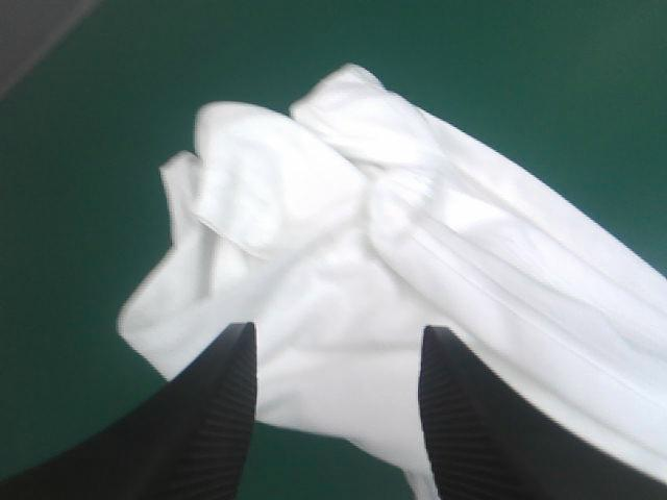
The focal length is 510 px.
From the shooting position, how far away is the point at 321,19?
1.166 ft

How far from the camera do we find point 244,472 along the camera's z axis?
10.96 inches

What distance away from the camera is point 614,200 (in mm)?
233

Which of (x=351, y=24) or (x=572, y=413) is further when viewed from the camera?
(x=351, y=24)

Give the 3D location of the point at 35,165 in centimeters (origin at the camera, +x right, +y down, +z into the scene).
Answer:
(-26.9, -5.5, 47.2)

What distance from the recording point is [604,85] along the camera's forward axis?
25.0 cm

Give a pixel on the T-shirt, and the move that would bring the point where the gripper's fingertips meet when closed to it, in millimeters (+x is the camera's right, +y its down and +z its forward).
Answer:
(344,250), offset (5, -18, 162)

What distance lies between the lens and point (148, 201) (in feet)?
1.261

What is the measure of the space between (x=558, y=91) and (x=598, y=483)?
235 mm

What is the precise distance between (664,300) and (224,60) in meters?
0.321

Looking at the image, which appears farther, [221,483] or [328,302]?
[328,302]

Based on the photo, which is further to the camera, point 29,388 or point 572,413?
point 29,388

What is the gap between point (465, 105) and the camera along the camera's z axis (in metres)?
0.283

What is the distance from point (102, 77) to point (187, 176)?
176 millimetres

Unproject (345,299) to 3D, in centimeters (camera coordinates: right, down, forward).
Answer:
(0.7, 4.0, 27.6)

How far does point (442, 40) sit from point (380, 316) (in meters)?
0.164

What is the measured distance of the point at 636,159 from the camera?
234 mm

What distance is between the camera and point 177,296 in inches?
13.04
